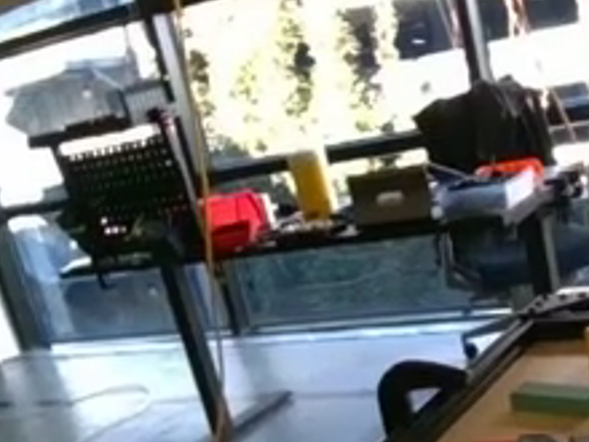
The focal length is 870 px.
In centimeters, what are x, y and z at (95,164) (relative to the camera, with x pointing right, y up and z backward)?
(-54.8, 15.0, -268.5)

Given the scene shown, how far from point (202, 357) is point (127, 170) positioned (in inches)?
35.38

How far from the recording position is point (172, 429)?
358.6 centimetres

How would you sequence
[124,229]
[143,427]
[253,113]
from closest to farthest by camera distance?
1. [124,229]
2. [143,427]
3. [253,113]

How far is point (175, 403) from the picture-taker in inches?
153.85

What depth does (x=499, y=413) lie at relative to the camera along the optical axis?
657 mm

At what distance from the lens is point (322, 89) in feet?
13.16

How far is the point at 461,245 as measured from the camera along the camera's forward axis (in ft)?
10.43

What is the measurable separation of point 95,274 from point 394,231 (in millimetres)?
1082

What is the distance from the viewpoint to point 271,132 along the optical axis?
4.21 meters

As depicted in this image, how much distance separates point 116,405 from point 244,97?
4.988 ft

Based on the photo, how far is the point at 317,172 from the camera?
2662mm

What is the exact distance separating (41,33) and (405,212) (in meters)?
3.04

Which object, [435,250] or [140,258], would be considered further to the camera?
[435,250]

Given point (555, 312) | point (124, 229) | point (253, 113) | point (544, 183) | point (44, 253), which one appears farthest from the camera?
point (44, 253)

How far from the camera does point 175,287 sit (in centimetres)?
306.9

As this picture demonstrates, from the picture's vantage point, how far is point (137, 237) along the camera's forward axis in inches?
105.92

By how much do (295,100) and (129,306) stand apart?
1622mm

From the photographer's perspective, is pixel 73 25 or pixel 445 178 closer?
pixel 445 178

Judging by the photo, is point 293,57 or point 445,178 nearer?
point 445,178

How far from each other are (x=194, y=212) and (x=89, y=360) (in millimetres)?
2754

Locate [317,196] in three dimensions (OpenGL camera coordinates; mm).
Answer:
(76, 69, -2673)

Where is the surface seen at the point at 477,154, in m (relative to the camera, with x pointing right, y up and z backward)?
(0.618, 0.229, -2.919)
